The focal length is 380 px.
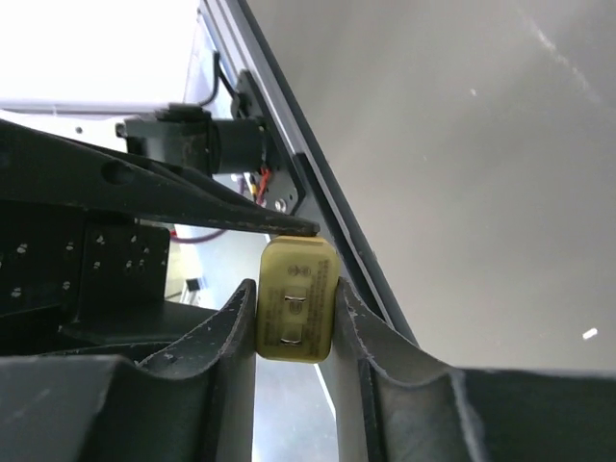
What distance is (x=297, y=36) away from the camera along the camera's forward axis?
0.368 m

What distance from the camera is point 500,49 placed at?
20.0 centimetres

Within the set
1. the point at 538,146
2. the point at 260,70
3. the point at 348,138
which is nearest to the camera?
the point at 538,146

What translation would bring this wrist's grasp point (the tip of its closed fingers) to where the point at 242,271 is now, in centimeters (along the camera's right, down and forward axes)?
(-10.0, 3.9, 44.7)

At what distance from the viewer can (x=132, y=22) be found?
58.4 cm

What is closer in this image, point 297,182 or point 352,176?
point 352,176

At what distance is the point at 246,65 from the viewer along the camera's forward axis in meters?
0.472

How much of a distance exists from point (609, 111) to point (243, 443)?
7.68 inches

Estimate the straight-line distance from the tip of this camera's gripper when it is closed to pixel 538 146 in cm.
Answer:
14.4

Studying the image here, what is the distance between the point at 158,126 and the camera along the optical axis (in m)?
0.352

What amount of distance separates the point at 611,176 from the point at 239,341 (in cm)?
17.8

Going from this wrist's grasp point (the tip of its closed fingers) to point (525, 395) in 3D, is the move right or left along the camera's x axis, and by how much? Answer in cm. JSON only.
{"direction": "right", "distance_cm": 2.2}

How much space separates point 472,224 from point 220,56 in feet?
1.511

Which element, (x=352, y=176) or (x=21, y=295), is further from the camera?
(x=352, y=176)

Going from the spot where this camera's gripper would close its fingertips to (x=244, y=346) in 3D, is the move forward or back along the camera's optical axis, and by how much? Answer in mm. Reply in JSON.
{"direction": "back", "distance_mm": 55}

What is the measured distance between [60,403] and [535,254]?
222 mm

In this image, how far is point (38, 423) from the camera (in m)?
0.030

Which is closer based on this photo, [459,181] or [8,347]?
[8,347]

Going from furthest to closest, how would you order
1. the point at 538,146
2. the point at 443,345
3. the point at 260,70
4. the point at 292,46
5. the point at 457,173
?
the point at 260,70 → the point at 292,46 → the point at 443,345 → the point at 457,173 → the point at 538,146

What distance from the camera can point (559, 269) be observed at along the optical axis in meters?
0.191

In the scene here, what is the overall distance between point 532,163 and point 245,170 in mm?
313

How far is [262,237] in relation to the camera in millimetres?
503

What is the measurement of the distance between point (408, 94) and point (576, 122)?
0.111 m

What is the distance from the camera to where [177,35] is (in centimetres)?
62.8

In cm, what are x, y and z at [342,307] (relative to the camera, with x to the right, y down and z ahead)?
(1.0, 2.2, 11.2)

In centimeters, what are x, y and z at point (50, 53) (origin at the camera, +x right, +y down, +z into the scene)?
(-40.0, -28.1, 57.9)

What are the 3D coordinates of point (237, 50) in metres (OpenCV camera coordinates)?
(-0.092, -0.240, 0.489)
